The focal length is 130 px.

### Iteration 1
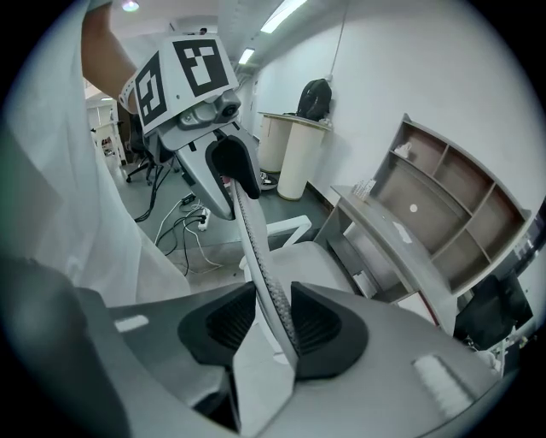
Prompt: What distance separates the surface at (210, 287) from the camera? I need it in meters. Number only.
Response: 0.828


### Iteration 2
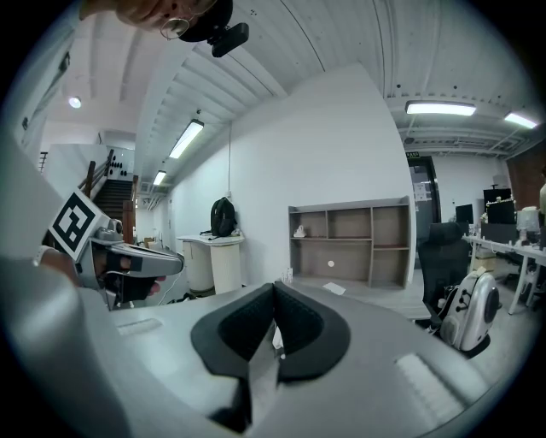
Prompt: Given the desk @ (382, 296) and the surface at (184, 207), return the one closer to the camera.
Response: desk @ (382, 296)

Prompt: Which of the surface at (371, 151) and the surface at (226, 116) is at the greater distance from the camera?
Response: surface at (226, 116)

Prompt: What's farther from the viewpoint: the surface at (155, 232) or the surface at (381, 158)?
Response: surface at (155, 232)

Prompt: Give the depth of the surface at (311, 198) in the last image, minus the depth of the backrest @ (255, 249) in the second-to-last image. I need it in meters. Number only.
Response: 0.962

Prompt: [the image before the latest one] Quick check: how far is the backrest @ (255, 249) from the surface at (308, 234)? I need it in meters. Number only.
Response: 1.012

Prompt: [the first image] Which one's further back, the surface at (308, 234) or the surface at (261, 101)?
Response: surface at (261, 101)

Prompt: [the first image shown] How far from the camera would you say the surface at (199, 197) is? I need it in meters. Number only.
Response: 0.131

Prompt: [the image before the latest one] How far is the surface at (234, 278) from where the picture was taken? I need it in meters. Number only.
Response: 0.920

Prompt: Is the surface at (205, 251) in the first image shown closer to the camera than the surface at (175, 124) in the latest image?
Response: Yes

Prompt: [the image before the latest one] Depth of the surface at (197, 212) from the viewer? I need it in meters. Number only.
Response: 0.921

